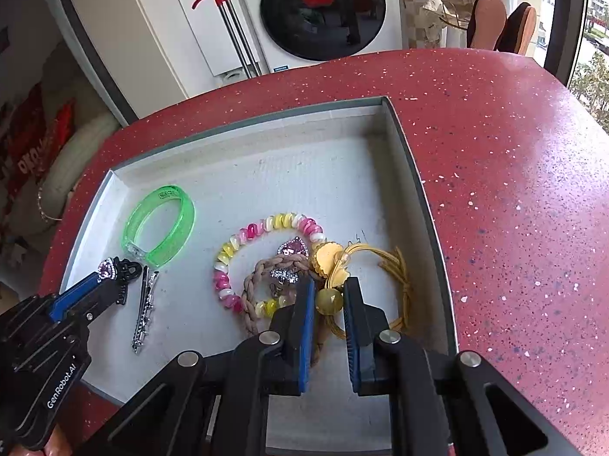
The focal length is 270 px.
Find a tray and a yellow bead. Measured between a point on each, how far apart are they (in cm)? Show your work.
Tray: at (337, 163), depth ≈ 19.4 cm
Yellow bead: at (329, 300), depth ≈ 11.7 cm
Offset across the image ≈ 7.8 cm
Depth offset = 19.4 − 11.7 = 7.7 cm
Straight-line distance = √(offset across the image² + depth offset²) = √(7.8² + 7.7²) = 11.0 cm
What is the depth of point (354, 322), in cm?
8.6
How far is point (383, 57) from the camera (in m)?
0.290
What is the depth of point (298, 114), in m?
0.192
